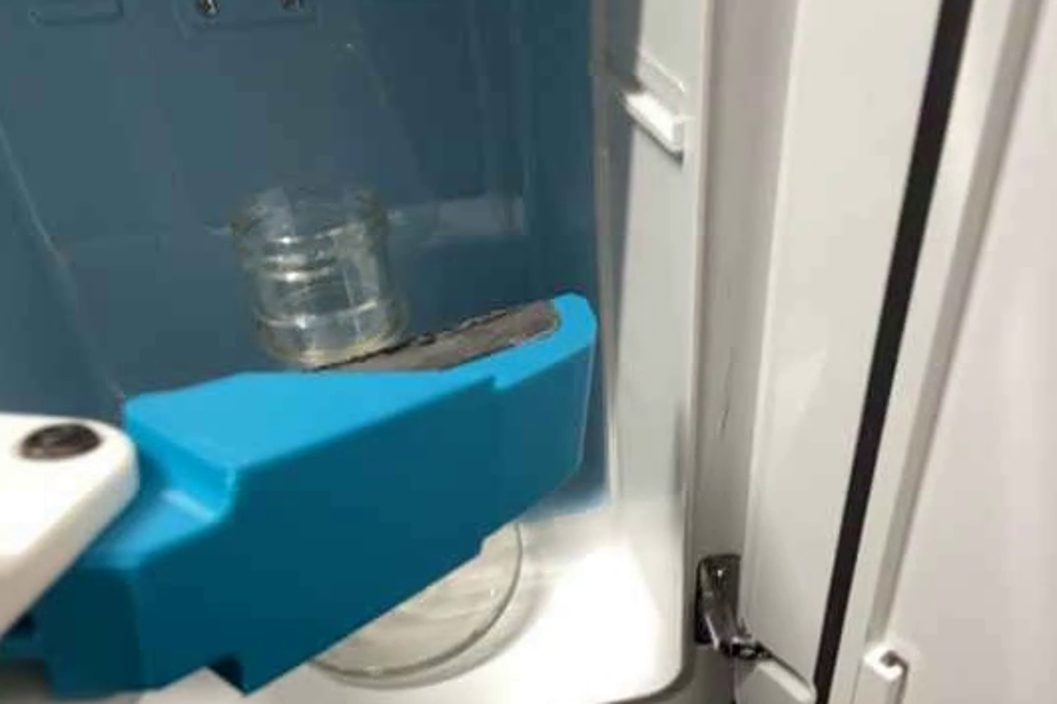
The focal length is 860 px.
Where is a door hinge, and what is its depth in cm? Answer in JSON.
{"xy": [716, 627], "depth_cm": 23.9}
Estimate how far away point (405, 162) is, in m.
0.359
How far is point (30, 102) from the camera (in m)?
0.317
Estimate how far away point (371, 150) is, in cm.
35.3
